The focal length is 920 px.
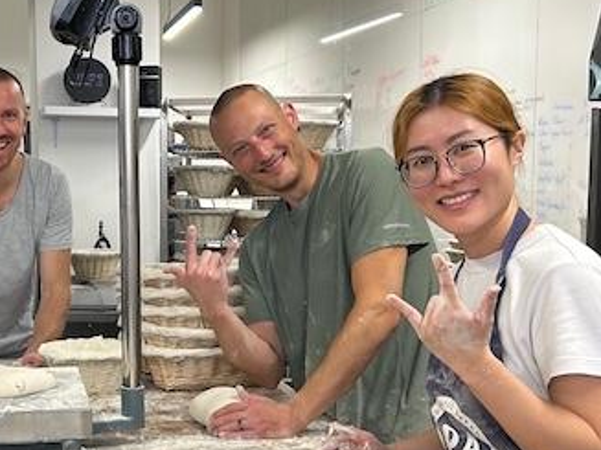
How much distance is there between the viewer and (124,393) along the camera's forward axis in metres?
1.94

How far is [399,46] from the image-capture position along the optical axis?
514 cm

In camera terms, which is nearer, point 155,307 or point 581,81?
point 155,307

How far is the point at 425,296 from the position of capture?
2.26m

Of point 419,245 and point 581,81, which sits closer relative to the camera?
point 419,245

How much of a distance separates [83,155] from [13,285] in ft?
6.15

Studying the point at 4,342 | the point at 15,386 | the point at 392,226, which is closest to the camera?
the point at 15,386

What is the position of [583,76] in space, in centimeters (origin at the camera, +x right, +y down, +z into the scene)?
(101, -53, 355)

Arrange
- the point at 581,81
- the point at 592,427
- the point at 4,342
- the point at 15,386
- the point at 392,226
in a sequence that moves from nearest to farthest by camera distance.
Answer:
the point at 592,427 → the point at 15,386 → the point at 392,226 → the point at 4,342 → the point at 581,81

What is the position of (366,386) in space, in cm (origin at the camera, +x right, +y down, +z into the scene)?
(16, 40, 231)

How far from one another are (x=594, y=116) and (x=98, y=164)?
268 cm

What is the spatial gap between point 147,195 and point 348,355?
291 cm

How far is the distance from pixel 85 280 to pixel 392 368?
103 inches

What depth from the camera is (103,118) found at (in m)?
4.49

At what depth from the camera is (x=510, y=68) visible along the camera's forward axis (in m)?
4.06

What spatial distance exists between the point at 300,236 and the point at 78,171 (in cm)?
258

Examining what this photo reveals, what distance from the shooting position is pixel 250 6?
7.79 metres

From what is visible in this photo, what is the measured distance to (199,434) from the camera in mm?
1970

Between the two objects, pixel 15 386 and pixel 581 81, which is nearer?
pixel 15 386

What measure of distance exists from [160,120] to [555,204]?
2.01 metres

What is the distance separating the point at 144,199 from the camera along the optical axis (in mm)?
4707

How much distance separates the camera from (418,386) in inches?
91.8

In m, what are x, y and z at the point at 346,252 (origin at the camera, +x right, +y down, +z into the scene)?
(0.10, 0.07, 2.22)
